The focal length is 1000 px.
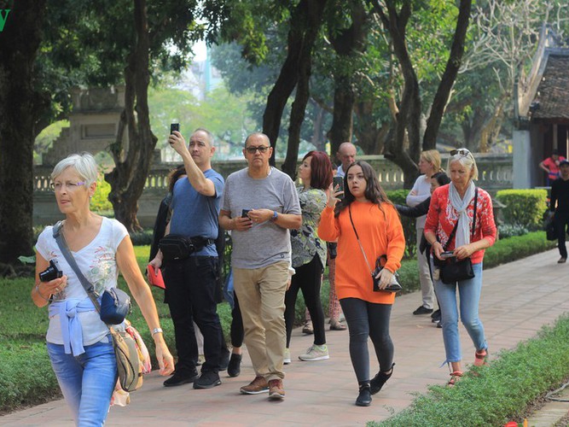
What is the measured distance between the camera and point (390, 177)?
29.5 meters

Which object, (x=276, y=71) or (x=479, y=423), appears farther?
(x=276, y=71)

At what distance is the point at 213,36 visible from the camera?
21.0 metres

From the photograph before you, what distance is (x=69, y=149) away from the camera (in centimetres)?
3432

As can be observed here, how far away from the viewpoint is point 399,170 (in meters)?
29.4

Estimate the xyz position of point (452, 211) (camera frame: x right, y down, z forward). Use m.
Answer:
(1.23, -0.02, 7.31)

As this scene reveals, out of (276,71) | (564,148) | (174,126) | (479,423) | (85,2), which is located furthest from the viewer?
(276,71)

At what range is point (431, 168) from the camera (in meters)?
9.90

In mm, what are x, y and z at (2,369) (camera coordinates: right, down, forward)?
(-2075, 1144, 7315)

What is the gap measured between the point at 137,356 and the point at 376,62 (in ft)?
65.4

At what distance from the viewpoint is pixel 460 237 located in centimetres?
725

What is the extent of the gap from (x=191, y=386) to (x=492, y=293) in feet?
22.6

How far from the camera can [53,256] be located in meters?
4.50

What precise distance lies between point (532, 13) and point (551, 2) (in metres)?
1.76

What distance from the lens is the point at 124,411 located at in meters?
6.88

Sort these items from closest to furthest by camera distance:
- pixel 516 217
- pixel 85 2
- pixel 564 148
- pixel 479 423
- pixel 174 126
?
pixel 479 423 → pixel 174 126 → pixel 85 2 → pixel 516 217 → pixel 564 148

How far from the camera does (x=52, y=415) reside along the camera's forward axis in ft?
22.5

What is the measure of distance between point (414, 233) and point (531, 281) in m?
3.30

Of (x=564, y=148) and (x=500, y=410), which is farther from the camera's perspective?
(x=564, y=148)

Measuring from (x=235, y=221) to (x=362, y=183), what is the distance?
100 centimetres

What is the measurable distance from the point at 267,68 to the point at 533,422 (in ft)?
177

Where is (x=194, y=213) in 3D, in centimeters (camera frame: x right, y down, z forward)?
(-69, 0, 766)

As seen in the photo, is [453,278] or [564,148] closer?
[453,278]
